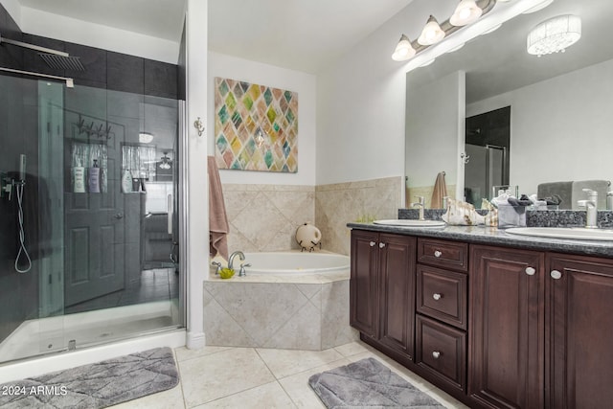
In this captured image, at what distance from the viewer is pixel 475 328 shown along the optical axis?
54.4 inches

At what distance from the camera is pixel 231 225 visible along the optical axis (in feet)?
10.5

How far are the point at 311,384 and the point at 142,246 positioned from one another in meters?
1.61

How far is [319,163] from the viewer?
3.57m

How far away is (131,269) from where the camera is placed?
2.28 metres

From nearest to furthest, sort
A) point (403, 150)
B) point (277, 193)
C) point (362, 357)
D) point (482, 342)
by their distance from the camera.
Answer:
point (482, 342) < point (362, 357) < point (403, 150) < point (277, 193)

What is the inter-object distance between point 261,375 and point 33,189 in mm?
2028

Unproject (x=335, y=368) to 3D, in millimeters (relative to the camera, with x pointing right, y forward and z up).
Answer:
(185, 1860, -1039)

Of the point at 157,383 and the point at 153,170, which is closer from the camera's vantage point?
the point at 157,383

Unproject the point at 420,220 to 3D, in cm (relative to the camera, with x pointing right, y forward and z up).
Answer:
(85, 219, -12)

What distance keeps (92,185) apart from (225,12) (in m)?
1.75

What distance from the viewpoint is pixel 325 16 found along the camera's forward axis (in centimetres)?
251

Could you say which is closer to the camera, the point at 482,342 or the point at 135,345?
the point at 482,342

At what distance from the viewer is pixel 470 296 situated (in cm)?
141

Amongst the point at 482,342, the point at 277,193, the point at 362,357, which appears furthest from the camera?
the point at 277,193

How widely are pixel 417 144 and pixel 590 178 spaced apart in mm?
1093

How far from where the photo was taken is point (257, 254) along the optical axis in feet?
10.4

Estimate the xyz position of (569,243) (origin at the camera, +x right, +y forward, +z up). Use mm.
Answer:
(941, 1050, -141)

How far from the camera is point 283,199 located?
3453 mm

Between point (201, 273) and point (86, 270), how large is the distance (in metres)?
0.85

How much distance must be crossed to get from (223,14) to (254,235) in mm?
2114

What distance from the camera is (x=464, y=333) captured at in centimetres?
144
